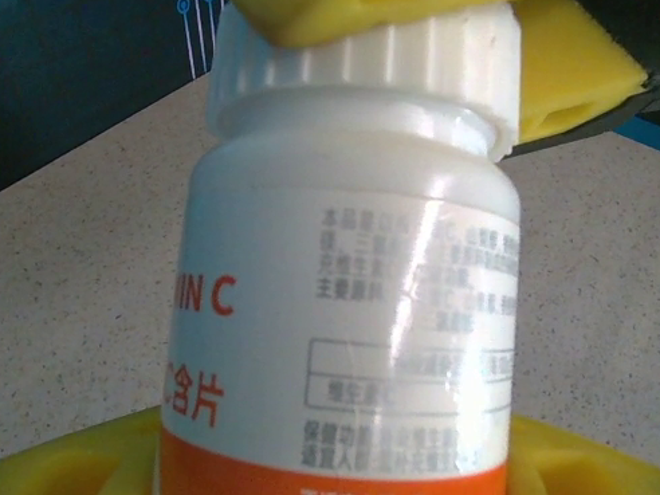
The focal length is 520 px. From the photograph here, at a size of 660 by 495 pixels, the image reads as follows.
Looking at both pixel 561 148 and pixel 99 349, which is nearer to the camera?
pixel 99 349

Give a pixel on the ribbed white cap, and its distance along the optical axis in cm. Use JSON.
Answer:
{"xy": [368, 66], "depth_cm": 5.4}

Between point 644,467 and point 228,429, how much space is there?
56 mm

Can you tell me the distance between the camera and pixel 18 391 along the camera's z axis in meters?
0.338

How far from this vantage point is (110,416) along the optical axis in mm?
332

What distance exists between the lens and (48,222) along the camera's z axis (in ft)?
1.424

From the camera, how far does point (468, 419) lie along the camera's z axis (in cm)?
5.6

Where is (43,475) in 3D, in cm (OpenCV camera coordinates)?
(-3.7, 3.0, 6.6)

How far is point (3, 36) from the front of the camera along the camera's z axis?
392 mm

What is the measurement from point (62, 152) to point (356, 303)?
1.689ft

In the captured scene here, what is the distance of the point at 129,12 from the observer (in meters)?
0.476

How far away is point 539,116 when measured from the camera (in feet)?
0.306

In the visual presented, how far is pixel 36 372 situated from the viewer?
0.347 m

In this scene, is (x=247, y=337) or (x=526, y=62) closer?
(x=247, y=337)

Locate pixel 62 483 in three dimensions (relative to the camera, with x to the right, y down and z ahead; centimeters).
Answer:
(-3.6, 3.2, 7.0)

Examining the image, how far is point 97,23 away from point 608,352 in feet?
1.649

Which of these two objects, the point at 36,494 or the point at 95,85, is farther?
the point at 95,85

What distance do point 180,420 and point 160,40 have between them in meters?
0.542
